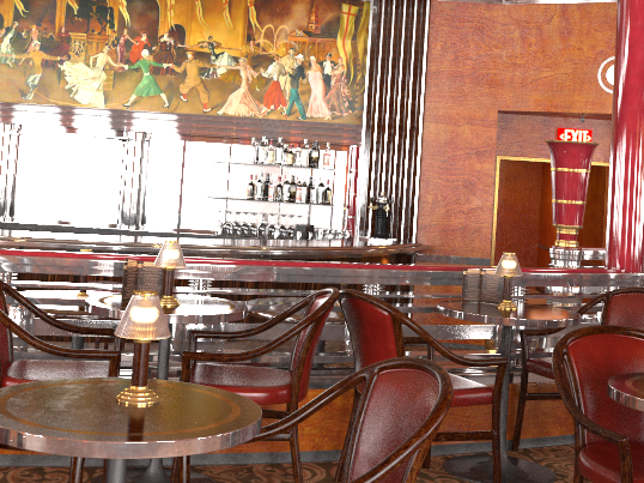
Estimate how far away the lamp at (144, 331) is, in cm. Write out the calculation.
Endpoints: (142, 291), (142, 408)
Physical span: about 27.3 cm
Span in pixels = 408 - 291 = 117 px
Focal length: about 1060 px
Distance from the camera = focal length * physical span / span in pixels = 1060 * 27.3 / 117 = 247.3 cm
